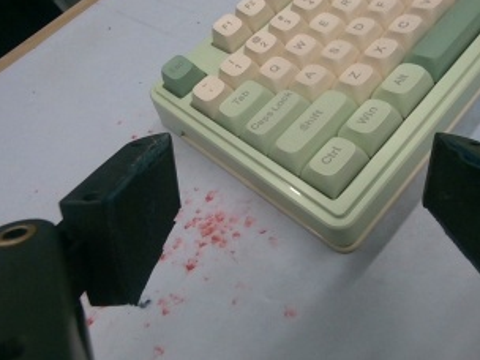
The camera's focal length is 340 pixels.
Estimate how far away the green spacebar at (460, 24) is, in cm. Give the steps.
Real size: about 1.6 cm
Edge pixels: (447, 13), (474, 35)
Size in pixels = sqrt((474 - 447)^2 + (35 - 13)^2) = 35 px
Distance from the camera = focal length * real size / size in pixels = 340 * 1.6 / 35 = 15.5 cm
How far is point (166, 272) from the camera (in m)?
0.16
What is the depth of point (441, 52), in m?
0.15
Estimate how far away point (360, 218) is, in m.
0.13
